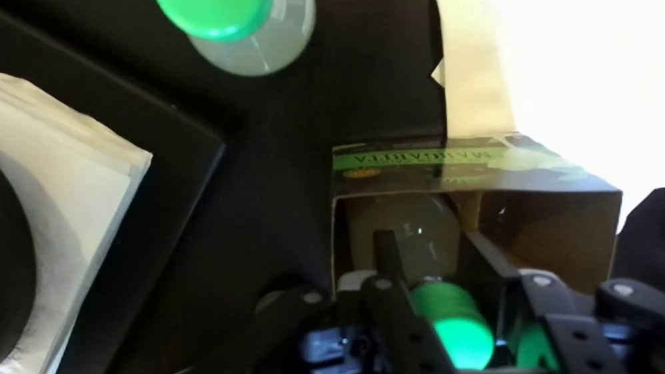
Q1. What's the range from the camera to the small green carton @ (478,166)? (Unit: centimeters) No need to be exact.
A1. 22 centimeters

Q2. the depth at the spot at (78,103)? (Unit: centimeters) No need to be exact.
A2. 24 centimeters

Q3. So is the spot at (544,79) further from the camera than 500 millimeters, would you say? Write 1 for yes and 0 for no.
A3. 0

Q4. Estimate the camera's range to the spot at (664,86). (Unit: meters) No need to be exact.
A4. 0.28 meters

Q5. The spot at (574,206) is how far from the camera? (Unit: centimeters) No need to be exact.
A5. 20 centimeters

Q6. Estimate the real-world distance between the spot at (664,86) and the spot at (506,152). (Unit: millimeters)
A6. 123 millimeters

